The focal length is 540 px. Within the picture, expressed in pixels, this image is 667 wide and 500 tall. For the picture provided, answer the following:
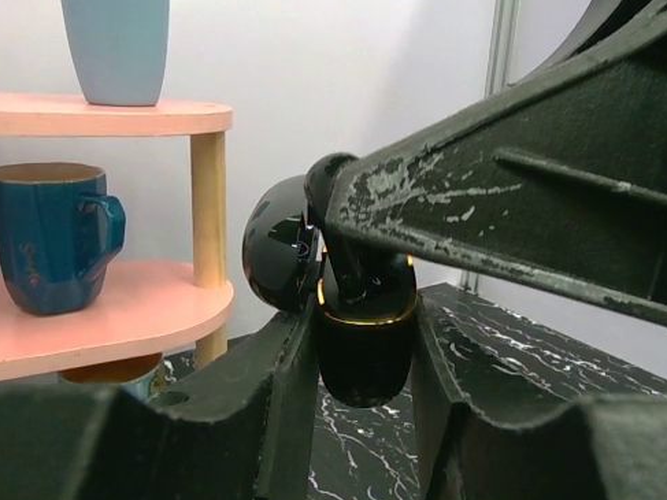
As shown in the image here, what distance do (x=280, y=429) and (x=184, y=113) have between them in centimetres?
35.8

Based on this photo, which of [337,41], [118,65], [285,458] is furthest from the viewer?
[337,41]

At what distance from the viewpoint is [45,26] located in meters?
0.57

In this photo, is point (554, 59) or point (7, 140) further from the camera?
point (7, 140)

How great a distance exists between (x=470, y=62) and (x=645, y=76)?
0.92 m

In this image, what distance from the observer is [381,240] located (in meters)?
0.10

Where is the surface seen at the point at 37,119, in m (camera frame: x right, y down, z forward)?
(-0.185, -0.082, 0.343)

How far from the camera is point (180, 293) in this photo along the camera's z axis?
0.50 meters

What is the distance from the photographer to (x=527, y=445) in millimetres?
44

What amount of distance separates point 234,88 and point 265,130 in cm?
7.3

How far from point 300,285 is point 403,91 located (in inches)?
32.30

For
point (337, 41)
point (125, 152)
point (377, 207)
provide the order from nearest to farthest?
point (377, 207) → point (125, 152) → point (337, 41)

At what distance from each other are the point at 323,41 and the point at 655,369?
695 millimetres

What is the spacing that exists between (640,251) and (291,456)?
8.2 centimetres

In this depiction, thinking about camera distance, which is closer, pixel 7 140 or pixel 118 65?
pixel 118 65

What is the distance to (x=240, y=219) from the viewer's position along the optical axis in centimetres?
77.7

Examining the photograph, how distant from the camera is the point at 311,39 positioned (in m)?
0.75

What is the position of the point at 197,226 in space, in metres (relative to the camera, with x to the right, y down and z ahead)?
(-0.122, -0.021, 0.493)

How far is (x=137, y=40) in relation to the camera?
1.309 feet

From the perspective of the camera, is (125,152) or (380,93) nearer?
(125,152)

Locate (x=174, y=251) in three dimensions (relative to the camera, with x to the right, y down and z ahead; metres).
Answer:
(-0.213, 0.001, 0.735)

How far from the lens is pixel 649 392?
71.7 centimetres

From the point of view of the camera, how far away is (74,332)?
419 mm
